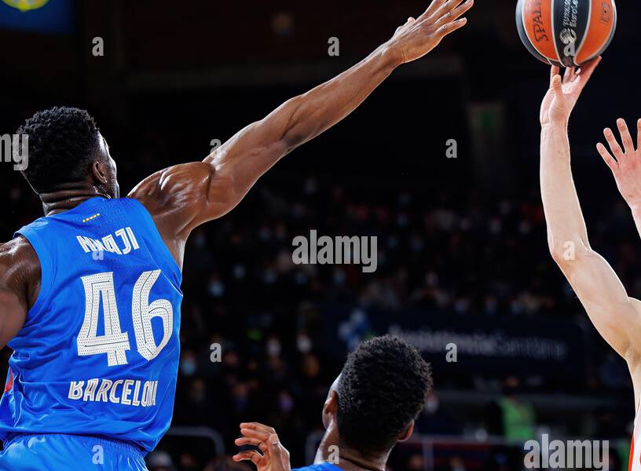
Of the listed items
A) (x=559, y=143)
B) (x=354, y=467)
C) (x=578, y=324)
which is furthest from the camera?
(x=578, y=324)

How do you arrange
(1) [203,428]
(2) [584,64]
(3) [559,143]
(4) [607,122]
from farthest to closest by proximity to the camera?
(4) [607,122], (1) [203,428], (2) [584,64], (3) [559,143]

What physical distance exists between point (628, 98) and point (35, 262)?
53.5 feet

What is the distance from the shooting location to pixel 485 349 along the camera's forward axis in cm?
1476

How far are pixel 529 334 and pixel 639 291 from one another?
2.05 m

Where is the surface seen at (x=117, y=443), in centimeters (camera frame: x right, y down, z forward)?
(-60, 61, 355)

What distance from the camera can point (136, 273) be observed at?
3654 mm

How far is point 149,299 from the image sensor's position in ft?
12.0

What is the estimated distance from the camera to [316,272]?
15.5 meters

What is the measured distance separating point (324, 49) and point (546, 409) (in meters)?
7.96

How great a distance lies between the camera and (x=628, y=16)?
755 inches

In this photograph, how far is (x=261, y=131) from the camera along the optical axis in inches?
166

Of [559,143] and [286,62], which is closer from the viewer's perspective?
[559,143]

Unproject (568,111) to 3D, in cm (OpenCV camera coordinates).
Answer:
(92, -46, 453)

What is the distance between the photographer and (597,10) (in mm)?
5138

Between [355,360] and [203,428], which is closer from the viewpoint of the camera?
[355,360]

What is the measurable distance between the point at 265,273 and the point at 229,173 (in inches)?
416

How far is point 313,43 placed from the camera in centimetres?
2010

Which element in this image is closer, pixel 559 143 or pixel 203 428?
pixel 559 143

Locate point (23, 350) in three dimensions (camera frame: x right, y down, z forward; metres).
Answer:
(-0.87, 0.34, 3.56)

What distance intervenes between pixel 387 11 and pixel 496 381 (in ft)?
25.7

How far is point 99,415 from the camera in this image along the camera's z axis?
11.5ft

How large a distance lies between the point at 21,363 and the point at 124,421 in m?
0.35
